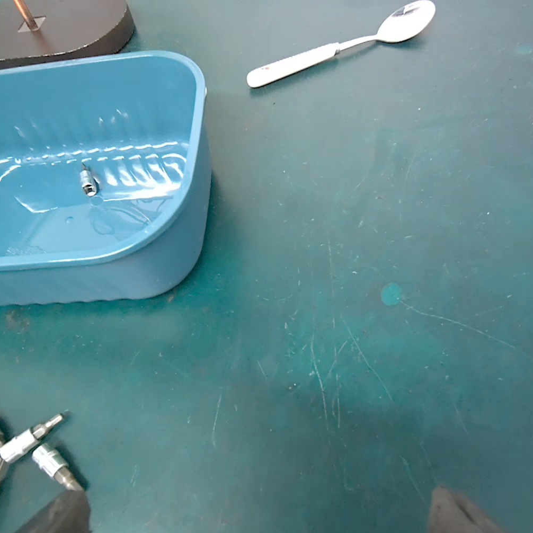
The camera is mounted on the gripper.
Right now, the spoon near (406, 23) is 0.424 m from the gripper tips.
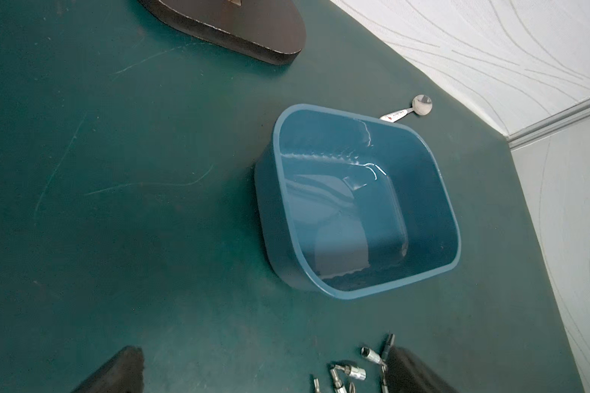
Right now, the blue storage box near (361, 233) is 0.244 m from the gripper tips.
